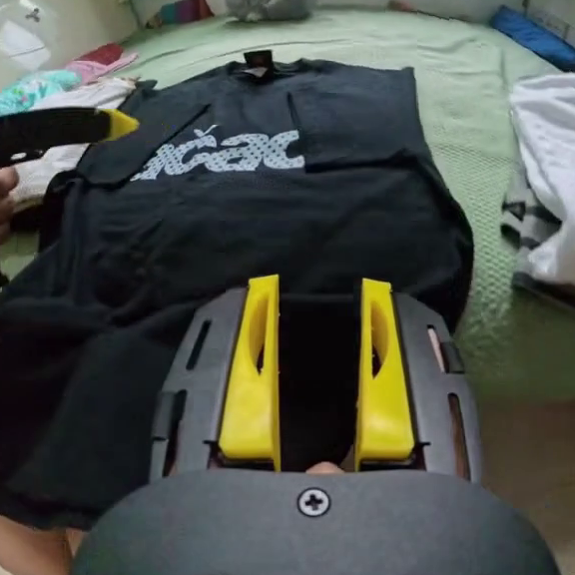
In the depth comparison of the spot at pixel x=198, y=152 and the spot at pixel x=536, y=283, the closer one is the spot at pixel x=536, y=283.
Along the camera's viewing axis, the spot at pixel x=283, y=176 is 28.0 centimetres out.
The camera is separated from the spot at pixel x=232, y=224 by 25.8 centimetres.
The scene depth at the spot at pixel x=279, y=189 is 26.9 centimetres.
The distance between the lens and the spot at pixel x=444, y=392 is 6.6 centimetres.
Straight-line distance, the spot at pixel x=279, y=189 to the spot at pixel x=247, y=408: 23.9 centimetres.
Measured in 3D, the distance from the spot at pixel x=198, y=152 to the spot at pixel x=283, y=176 is 14.4 centimetres.
